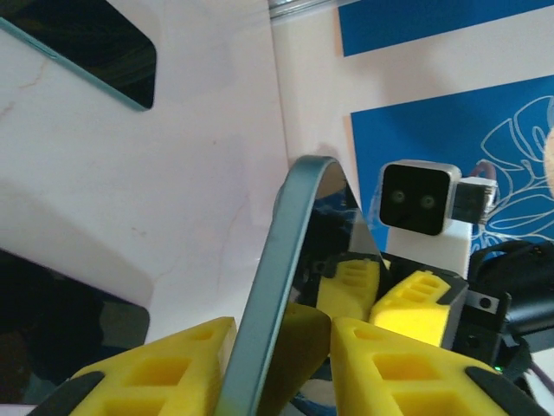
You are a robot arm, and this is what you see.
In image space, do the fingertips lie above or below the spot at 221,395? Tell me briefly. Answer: In the frame, the fingertips are above the spot at 221,395.
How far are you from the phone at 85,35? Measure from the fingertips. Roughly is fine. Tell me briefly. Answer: 0.26 m in a straight line.
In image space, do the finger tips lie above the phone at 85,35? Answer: No.
